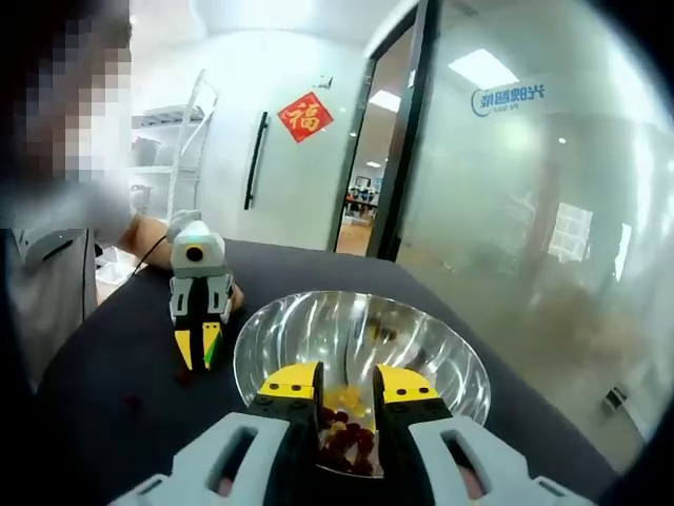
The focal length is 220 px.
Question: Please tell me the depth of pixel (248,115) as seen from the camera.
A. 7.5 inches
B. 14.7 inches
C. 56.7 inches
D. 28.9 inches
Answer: C

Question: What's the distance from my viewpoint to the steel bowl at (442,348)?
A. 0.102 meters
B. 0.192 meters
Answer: B

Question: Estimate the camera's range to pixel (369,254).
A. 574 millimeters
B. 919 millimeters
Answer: B

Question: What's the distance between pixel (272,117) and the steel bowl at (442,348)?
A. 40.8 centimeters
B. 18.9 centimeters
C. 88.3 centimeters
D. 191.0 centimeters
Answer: D

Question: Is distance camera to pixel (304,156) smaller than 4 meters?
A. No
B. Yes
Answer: B

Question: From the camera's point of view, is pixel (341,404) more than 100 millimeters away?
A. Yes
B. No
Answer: A

